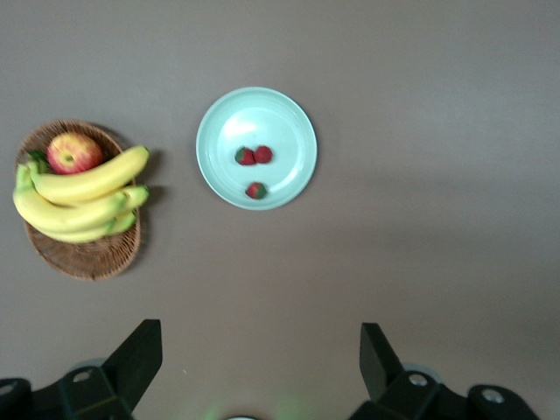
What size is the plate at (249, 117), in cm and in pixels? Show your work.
Real span ~ 20.1 cm
Edges: (256, 87), (256, 209)
Apparent span = 209 - 87 = 122 px
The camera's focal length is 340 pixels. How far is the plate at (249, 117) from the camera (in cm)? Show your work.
Distance = focal length * real span / apparent span = 340 * 20.1 / 122 = 56.0 cm
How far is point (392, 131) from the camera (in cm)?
57.2
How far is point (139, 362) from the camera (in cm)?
12.8
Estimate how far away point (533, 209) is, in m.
0.596
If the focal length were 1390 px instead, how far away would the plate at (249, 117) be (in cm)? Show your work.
Distance = focal length * real span / apparent span = 1390 * 20.1 / 122 = 229.0 cm
